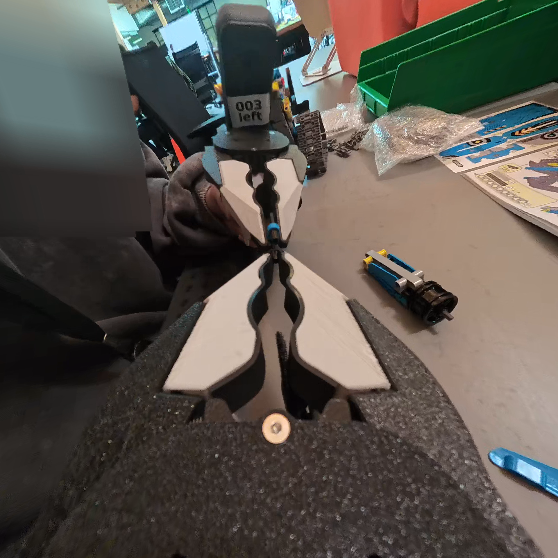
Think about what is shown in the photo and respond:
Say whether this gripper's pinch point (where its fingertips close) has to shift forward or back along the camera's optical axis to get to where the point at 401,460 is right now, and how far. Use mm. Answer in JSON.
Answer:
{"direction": "back", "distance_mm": 106}

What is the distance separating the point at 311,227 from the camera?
32.9cm

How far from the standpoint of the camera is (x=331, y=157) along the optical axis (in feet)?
1.476

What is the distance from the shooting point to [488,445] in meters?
0.140

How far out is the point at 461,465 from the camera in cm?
4.9

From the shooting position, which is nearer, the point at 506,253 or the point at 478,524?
the point at 478,524

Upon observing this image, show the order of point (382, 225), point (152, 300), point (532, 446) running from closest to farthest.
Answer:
point (532, 446) → point (382, 225) → point (152, 300)

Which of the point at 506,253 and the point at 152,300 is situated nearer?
the point at 506,253

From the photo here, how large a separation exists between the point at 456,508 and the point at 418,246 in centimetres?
25.3

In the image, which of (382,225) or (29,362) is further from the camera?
(382,225)

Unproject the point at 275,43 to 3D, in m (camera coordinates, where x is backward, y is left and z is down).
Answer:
(-0.178, 0.003, -0.179)

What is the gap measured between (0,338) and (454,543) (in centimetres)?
27.2

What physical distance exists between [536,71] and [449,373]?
512 millimetres

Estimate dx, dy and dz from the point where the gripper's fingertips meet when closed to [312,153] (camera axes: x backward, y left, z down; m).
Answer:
(-0.236, -0.056, -0.193)

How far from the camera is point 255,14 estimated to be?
0.167 m

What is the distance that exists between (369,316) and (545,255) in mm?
232

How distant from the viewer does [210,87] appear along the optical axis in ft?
11.646

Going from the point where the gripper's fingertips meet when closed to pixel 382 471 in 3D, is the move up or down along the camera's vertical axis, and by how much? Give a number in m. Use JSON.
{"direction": "down", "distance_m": 0.052}

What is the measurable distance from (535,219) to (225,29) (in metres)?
0.307

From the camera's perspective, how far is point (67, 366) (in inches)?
8.22

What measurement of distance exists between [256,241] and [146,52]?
1481mm

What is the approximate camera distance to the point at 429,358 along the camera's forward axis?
180mm

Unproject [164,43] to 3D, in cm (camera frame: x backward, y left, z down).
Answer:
(-440.2, 215.6, -442.9)

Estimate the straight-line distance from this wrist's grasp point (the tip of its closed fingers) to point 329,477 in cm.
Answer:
12.1

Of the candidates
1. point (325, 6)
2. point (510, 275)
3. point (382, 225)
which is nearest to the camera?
point (510, 275)

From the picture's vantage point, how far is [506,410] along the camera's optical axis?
0.484 ft

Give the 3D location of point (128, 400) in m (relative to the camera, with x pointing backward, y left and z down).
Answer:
(-0.061, 0.039, 0.031)
